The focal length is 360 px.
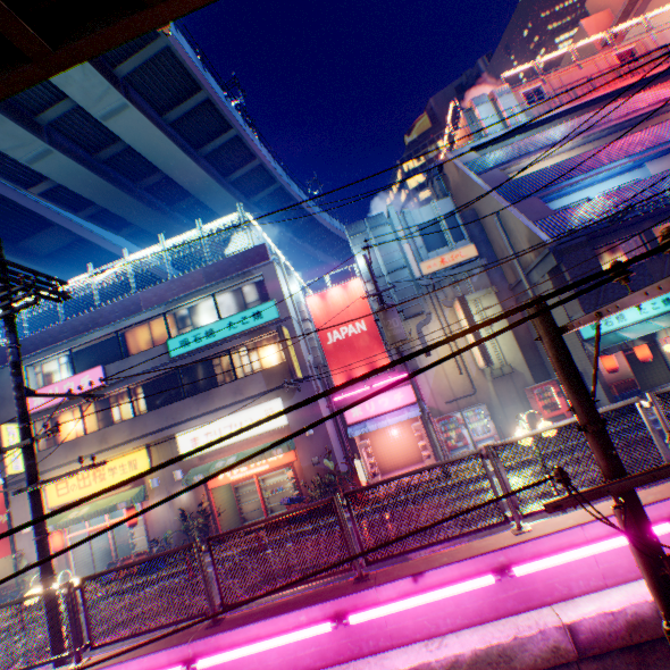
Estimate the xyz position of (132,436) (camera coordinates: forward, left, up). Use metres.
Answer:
(17.69, 9.75, -4.92)

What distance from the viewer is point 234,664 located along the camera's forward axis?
532 centimetres

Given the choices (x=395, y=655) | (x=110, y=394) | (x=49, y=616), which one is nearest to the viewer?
(x=395, y=655)

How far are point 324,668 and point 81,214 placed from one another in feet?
110

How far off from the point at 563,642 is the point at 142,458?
1802cm

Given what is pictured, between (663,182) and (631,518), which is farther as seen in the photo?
(663,182)

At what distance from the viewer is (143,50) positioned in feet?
63.8

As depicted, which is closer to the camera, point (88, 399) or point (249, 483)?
point (88, 399)

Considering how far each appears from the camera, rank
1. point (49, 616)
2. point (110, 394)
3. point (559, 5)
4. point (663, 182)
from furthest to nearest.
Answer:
point (559, 5), point (110, 394), point (663, 182), point (49, 616)

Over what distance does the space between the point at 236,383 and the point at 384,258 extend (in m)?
9.54

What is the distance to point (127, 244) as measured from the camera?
39063 mm

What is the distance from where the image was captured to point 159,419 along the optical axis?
17607 mm

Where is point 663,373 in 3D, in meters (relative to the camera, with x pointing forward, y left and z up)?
(17.55, -16.32, -1.90)

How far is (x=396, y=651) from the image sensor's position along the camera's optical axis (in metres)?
4.82

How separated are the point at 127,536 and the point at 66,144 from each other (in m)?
23.2

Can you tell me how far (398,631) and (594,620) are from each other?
8.18 ft

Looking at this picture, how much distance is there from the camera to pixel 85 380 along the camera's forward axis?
1849cm

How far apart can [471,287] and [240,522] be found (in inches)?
661

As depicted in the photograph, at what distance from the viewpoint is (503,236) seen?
1806 centimetres

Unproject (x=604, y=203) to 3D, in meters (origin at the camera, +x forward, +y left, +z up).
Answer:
(15.46, -11.62, 5.63)

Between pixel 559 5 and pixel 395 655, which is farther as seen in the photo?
pixel 559 5

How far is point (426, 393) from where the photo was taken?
17.4 m

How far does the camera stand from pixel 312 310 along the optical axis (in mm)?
18913
